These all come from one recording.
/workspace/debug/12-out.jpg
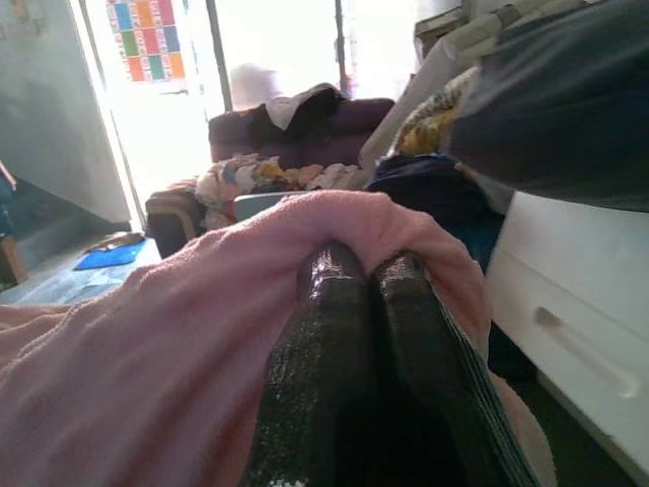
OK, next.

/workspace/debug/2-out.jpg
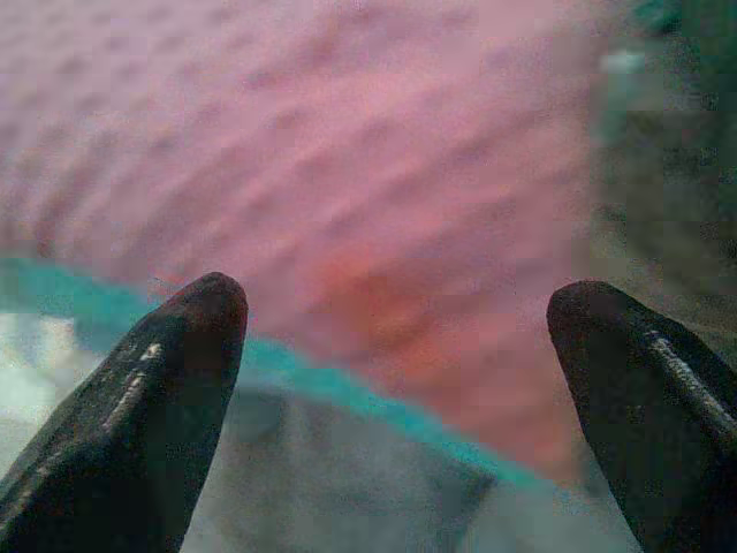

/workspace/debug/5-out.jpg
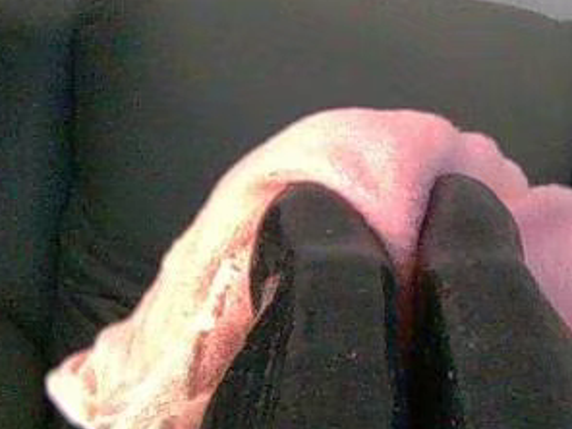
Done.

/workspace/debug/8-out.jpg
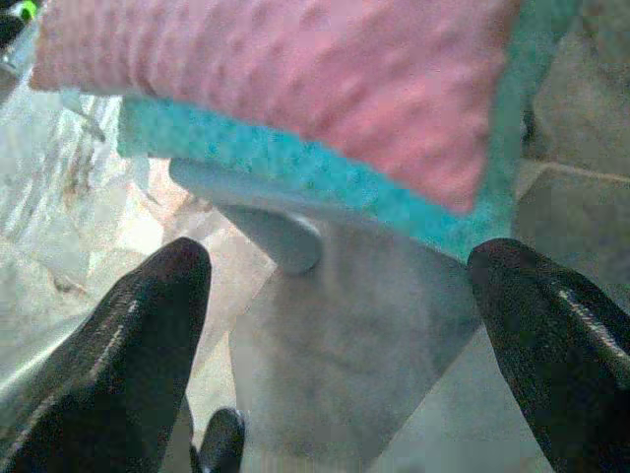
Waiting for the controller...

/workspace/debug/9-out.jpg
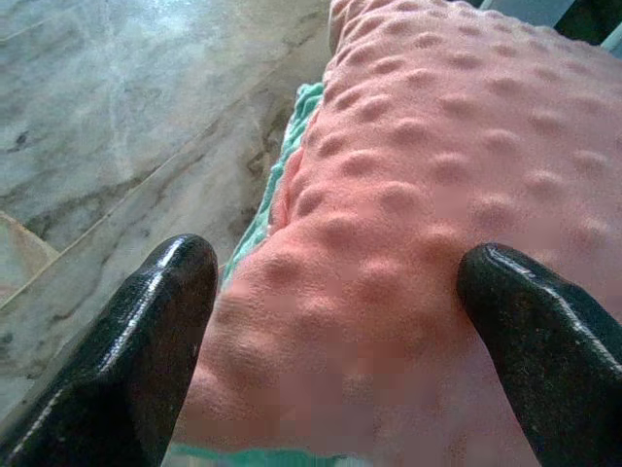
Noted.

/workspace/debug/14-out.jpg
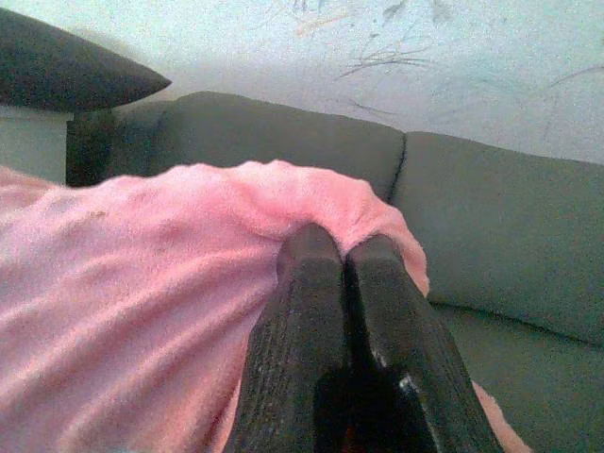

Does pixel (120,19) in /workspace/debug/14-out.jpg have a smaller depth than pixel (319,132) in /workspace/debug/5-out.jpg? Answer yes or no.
no
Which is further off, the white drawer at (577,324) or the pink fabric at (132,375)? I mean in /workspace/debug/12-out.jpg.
white drawer
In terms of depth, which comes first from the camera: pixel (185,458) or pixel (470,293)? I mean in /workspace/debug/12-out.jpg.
pixel (185,458)
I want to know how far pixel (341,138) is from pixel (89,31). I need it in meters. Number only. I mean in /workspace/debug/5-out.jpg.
0.748
